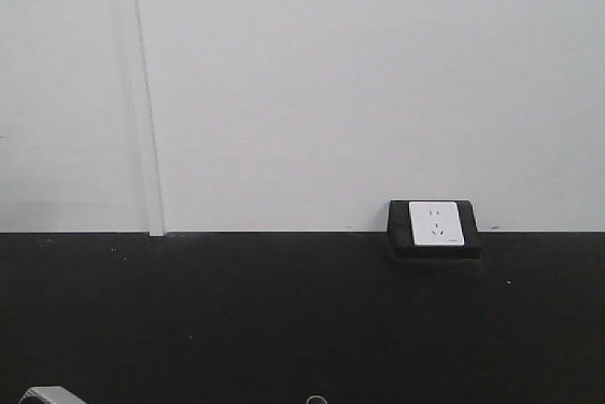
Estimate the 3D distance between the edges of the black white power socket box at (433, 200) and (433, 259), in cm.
10.6
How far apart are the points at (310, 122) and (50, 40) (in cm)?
44.8
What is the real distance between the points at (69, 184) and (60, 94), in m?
0.17
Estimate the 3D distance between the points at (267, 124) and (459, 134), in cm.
33.4
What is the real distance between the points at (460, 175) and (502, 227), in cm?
14.7
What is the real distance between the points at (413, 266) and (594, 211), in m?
0.37
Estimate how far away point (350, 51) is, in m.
0.86
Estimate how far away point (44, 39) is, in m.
0.86
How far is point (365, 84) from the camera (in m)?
0.89
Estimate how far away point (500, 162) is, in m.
0.96
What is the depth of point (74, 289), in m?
0.86
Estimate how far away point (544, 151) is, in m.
0.94
